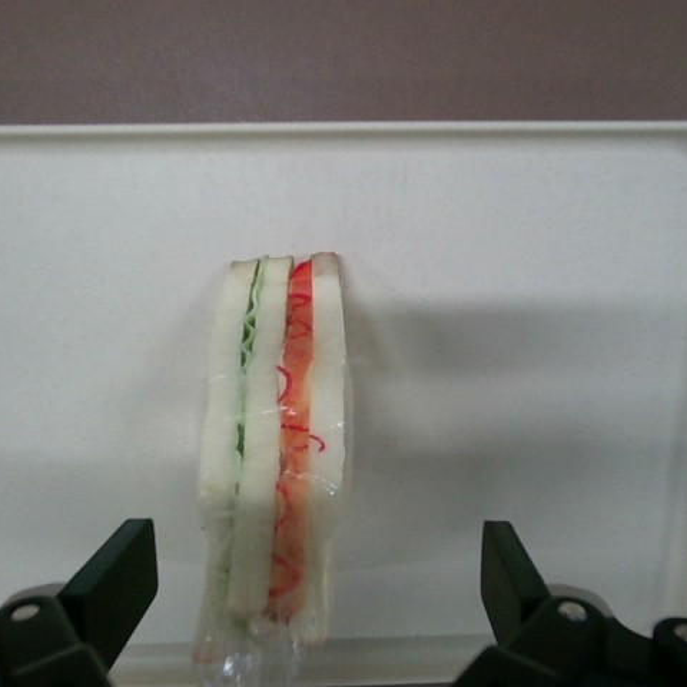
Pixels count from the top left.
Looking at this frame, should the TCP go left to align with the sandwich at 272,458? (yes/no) yes
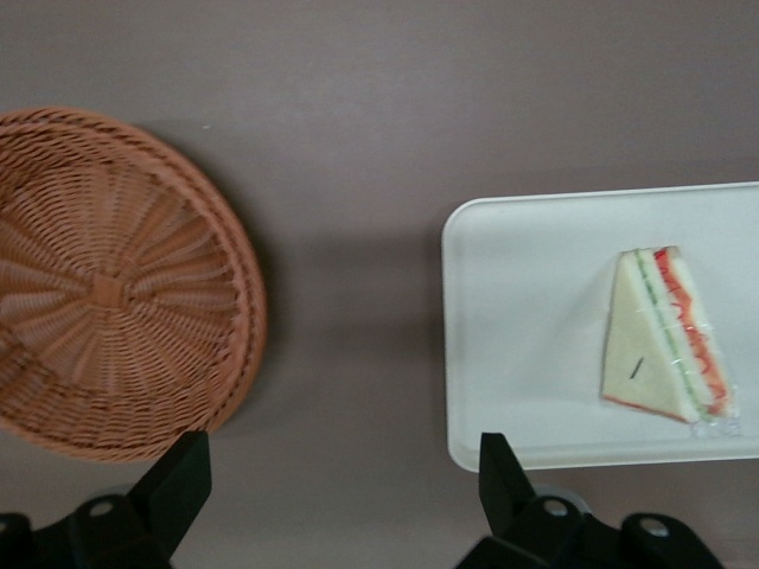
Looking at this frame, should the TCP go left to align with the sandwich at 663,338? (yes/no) no
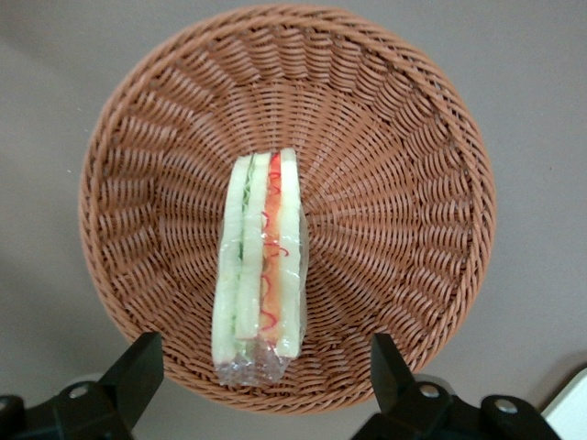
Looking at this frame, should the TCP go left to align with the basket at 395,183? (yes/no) no
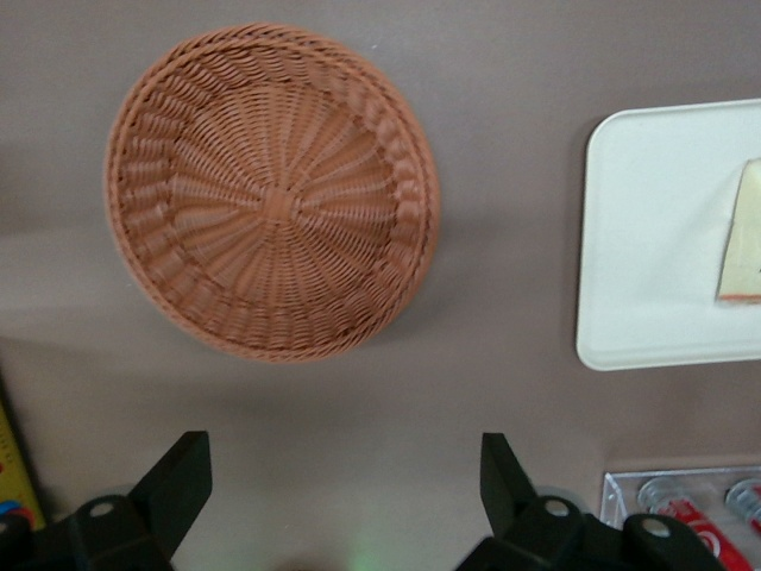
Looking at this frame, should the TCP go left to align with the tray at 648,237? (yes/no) no
